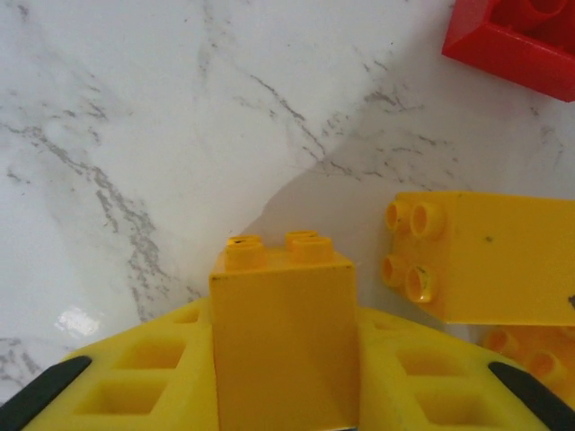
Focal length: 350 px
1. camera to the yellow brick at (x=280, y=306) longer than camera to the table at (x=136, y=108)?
nope
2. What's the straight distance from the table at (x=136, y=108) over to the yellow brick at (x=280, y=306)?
7.0cm
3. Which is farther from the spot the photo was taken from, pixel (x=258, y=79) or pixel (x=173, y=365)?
pixel (x=258, y=79)
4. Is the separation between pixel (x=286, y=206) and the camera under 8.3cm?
nope
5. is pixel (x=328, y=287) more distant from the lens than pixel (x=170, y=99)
nope
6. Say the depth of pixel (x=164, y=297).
10.3cm
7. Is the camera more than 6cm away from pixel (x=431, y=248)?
yep
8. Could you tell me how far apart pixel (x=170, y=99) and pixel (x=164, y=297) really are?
5.8cm
